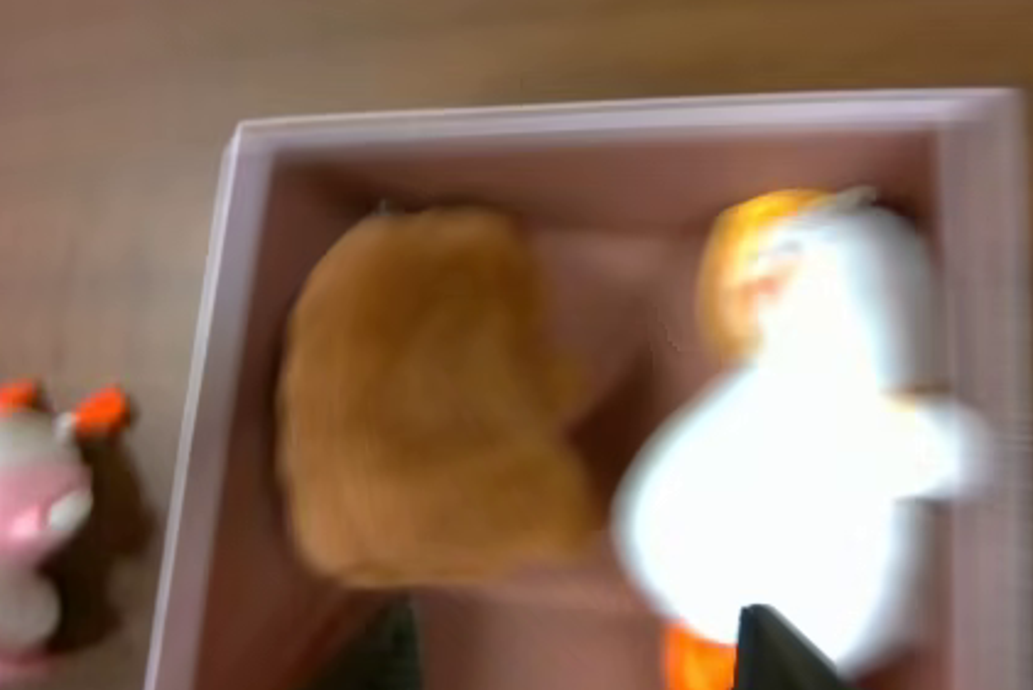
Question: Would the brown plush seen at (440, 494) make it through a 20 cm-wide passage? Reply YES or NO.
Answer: YES

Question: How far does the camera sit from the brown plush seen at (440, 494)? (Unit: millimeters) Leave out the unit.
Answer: 210

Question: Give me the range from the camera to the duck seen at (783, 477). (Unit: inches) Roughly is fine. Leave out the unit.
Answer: 7

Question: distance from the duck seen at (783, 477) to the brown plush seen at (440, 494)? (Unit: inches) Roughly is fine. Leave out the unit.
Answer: 3

